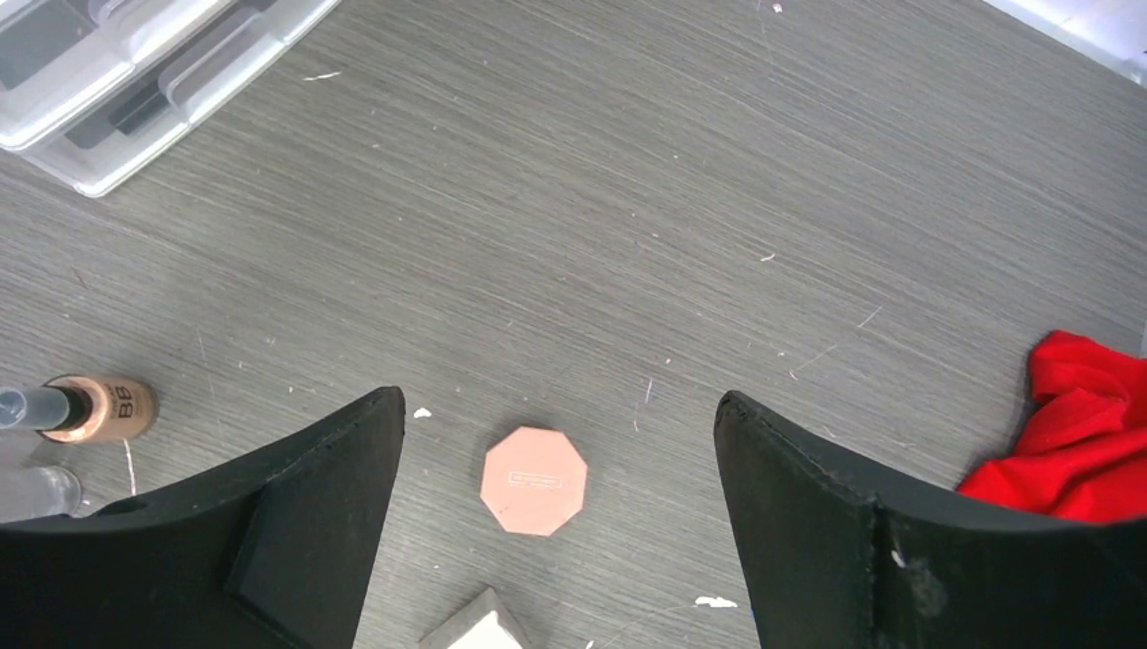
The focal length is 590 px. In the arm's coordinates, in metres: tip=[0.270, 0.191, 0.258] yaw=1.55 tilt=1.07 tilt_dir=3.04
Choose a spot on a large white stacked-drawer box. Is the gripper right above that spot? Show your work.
Large white stacked-drawer box: at (121, 68)
Where the gripper would land: (503, 429)
Offset right in the picture ≈ -0.213 m
Offset up in the picture ≈ 0.186 m
Picture right, in the arm's axes = (cos(yaw), sin(yaw)) = (cos(1.55), sin(1.55)) = (0.021, 1.000)
Picture up, in the arm's axes = (-sin(yaw), cos(yaw)) = (-1.000, 0.021)
Move = offset right × picture right + offset up × picture up = -0.213 × (0.021, 1.000) + 0.186 × (-1.000, 0.021) = (-0.190, -0.209) m
New position = tip + move = (0.270, 0.191) + (-0.190, -0.209) = (0.080, -0.018) m
Distance to move = √((-0.190)² + (-0.209)²) = 0.282 m
Lined up (within 0.02 m)? 0.282 ≥ 0.02, so no
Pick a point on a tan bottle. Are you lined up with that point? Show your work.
Tan bottle: at (85, 409)
Where the gripper would land: (503, 429)
Offset right in the picture ≈ -0.219 m
Offset up in the picture ≈ 0.006 m
Picture right, in the arm's axes = (cos(yaw), sin(yaw)) = (cos(1.55), sin(1.55)) = (0.021, 1.000)
Picture up, in the arm's axes = (-sin(yaw), cos(yaw)) = (-1.000, 0.021)
Move = offset right × picture right + offset up × picture up = -0.219 × (0.021, 1.000) + 0.006 × (-1.000, 0.021) = (-0.011, -0.219) m
New position = tip + move = (0.270, 0.191) + (-0.011, -0.219) = (0.259, -0.028) m
Distance to move = √((-0.011)² + (-0.219)²) = 0.219 m
Lined up (within 0.02 m)? 0.219 ≥ 0.02, so no
